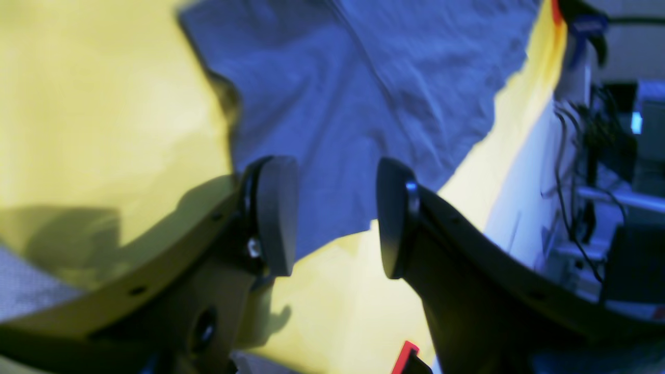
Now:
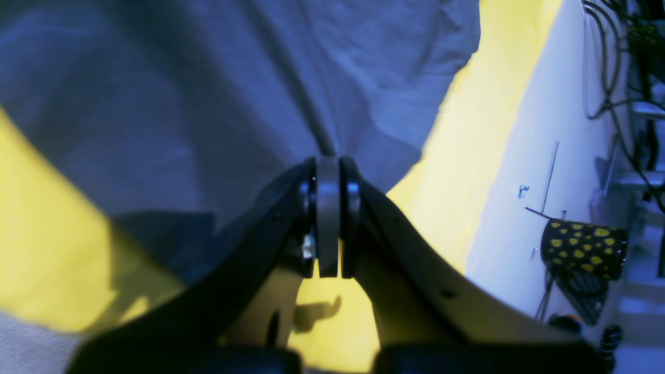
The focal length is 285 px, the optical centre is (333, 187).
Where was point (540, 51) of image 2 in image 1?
[519, 141]
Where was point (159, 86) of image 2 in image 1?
[319, 151]
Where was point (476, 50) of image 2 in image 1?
[484, 139]
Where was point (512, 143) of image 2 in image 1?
[493, 210]
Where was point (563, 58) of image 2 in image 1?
[532, 148]
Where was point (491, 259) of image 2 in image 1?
hidden
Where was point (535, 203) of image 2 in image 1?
hidden
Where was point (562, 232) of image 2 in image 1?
hidden
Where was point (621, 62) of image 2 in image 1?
[569, 154]
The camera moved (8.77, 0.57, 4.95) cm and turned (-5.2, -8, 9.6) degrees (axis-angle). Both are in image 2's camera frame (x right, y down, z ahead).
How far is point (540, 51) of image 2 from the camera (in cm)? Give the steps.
Match in image 1: (519, 141)
Lens distortion: small
Without the rotation = (519, 141) rotated by (5.2, 8, -9.6) degrees = (573, 69)
Disparity in x = 573 − 540 = 33 px
Pixels from centre = 573 − 333 = 240 px
Depth = (focal length × move right − pixels from centre × move ahead) ÷ disparity = (285 × 8.77 − 240 × 4.95) ÷ 33 = (2499.45 − 1188) ÷ 33 = 1311.45 ÷ 33 = 39.7 cm
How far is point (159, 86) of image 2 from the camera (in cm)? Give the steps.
Match in image 1: (319, 151)
Lens distortion: small
Without the rotation = (319, 151) rotated by (5.2, 8, -9.6) degrees = (351, 124)
Disparity in x = 351 − 159 = 192 px
Pixels from centre = 351 − 333 = 18 px
Depth = (focal length × move right − pixels from centre × move ahead) ÷ disparity = (285 × 8.77 − 18 × 4.95) ÷ 192 = (2499.45 − 89.1) ÷ 192 = 2410.35 ÷ 192 = 12.6 cm
